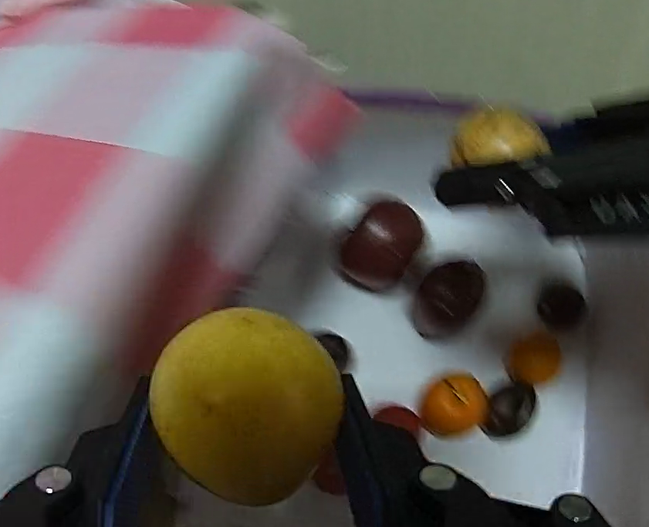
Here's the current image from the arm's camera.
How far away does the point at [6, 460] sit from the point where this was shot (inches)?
~3.3 in

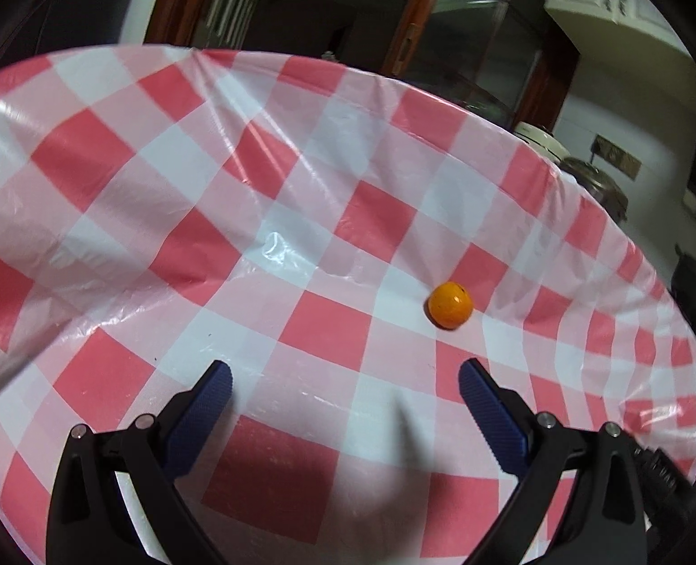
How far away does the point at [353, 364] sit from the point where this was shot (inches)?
~6.9 in

